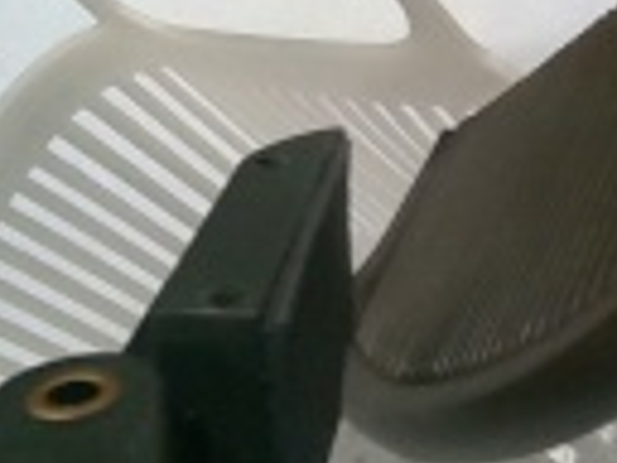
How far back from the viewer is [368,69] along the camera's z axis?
0.541 ft

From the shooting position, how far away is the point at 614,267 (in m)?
0.06

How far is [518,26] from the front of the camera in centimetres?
28.1

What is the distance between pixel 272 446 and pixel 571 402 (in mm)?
22

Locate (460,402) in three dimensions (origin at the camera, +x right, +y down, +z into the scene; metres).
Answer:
(0.011, 0.012, 0.074)

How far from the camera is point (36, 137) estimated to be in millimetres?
228

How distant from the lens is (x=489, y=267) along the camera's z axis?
8.7 cm

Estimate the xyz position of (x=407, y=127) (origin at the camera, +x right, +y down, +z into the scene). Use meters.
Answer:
(0.017, -0.018, 0.177)

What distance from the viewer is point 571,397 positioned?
0.06 m

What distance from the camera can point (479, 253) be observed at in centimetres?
9.1

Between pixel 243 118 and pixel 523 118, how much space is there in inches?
4.71

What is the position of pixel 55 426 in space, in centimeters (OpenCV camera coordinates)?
(-1.5, 1.2, 6.8)

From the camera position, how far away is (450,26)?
5.53 inches

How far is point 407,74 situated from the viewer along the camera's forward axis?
160mm

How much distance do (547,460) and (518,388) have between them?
8.1 cm
